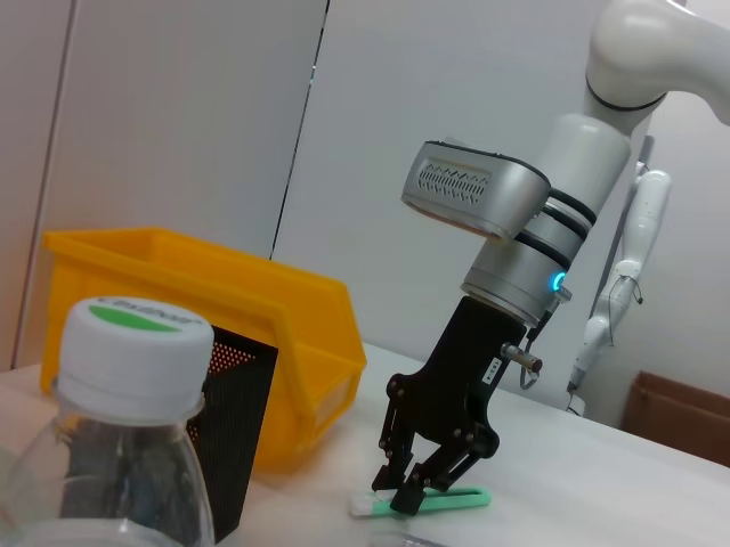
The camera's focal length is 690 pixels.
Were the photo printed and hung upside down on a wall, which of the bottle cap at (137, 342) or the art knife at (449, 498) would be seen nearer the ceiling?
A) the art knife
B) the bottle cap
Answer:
A) the art knife
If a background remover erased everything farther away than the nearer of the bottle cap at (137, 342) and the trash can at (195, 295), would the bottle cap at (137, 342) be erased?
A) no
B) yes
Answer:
A) no
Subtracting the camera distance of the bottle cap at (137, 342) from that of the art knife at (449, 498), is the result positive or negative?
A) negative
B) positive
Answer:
B) positive
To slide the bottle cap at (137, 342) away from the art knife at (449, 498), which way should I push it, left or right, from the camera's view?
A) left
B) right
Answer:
A) left
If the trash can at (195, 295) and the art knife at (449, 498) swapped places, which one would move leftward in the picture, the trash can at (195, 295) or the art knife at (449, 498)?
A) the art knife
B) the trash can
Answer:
A) the art knife
